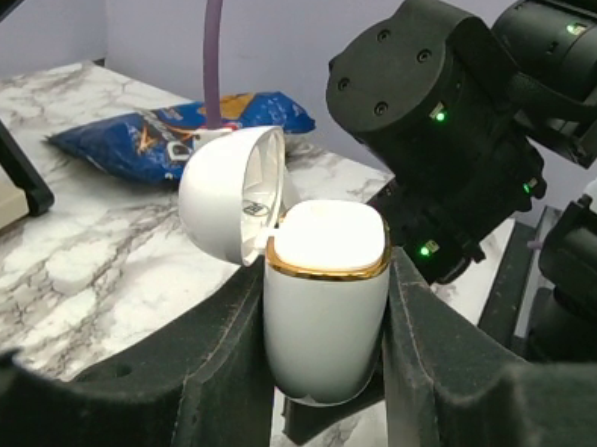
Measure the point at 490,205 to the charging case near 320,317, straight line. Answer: My estimate is 204 mm.
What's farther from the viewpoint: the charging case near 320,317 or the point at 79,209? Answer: The point at 79,209 lies farther out.
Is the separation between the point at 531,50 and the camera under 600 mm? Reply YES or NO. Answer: YES
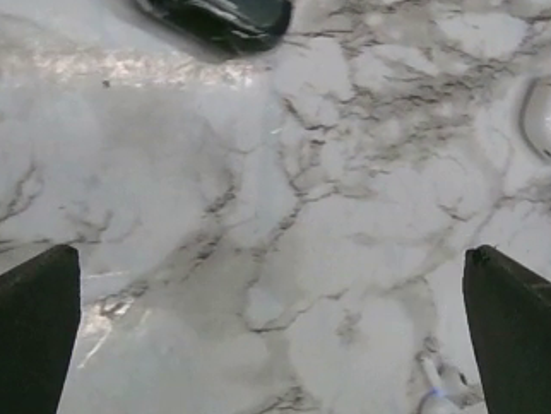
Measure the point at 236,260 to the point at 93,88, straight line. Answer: My estimate is 91 mm.
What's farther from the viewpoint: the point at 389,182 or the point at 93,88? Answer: The point at 389,182 lies farther out.
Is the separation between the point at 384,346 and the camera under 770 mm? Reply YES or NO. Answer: YES
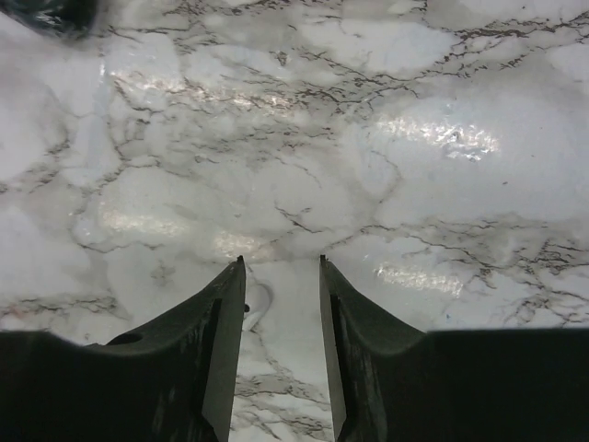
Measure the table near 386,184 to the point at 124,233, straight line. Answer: My estimate is 155 mm.
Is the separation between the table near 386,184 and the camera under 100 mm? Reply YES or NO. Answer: NO
